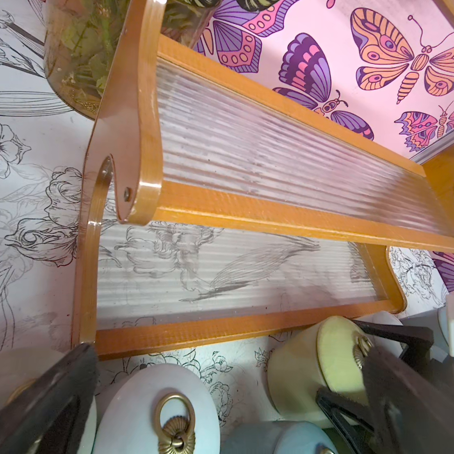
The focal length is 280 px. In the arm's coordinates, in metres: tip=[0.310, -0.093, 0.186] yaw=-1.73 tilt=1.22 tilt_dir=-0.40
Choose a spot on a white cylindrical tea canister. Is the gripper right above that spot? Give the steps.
White cylindrical tea canister: at (158, 406)
Going straight down, the gripper lands at: (143, 393)
Error right in the picture ≈ 0.008 m
Error up in the picture ≈ -0.006 m
Picture right, in the arm's axes = (cos(yaw), sin(yaw)) = (cos(-1.73), sin(-1.73)) = (-0.159, -0.987)
Picture up, in the arm's axes = (-sin(yaw), cos(yaw)) = (0.987, -0.159)
Move = error right * picture right + error up * picture up = 0.008 * (-0.159, -0.987) + (-0.006) * (0.987, -0.159) = (-0.007, -0.007) m
New position = tip + move = (0.310, -0.093) + (-0.007, -0.007) = (0.303, -0.100) m
Distance to move = sqrt((-0.007)^2 + (-0.007)^2) = 0.010 m
Lined up (within 0.02 m)? 0.010 < 0.02, so yes
